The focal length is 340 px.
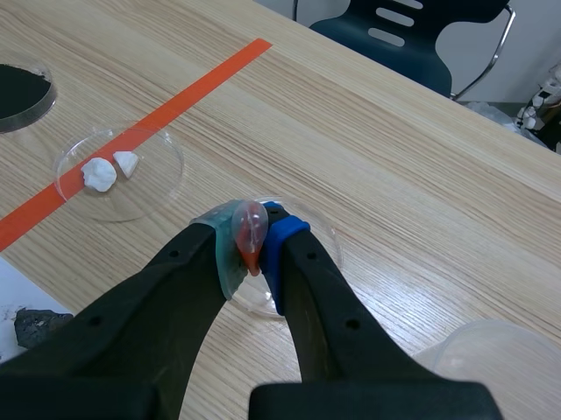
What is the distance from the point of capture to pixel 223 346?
0.21m

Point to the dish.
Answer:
(323, 234)

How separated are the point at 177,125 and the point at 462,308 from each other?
275 mm

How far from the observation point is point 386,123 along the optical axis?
348mm

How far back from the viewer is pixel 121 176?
26.2 centimetres

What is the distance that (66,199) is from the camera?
244 millimetres

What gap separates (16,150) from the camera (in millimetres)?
259

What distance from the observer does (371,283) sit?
252 millimetres

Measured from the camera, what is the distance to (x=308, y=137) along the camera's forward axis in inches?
12.55

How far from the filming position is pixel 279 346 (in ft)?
0.71

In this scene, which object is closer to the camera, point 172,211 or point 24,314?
point 24,314

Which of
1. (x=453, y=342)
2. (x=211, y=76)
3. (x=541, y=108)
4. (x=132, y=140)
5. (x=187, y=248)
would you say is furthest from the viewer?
(x=541, y=108)

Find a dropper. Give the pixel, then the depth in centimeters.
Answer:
[250, 226], 10.7 centimeters

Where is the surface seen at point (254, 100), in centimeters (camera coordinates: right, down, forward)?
(-3.0, -10.5, 33.3)

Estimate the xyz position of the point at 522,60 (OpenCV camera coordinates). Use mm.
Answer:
(929, -579, 1326)

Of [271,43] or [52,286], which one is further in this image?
[271,43]

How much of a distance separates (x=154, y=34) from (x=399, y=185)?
0.30 metres

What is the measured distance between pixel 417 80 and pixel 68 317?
3.040ft

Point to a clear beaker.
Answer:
[491, 351]
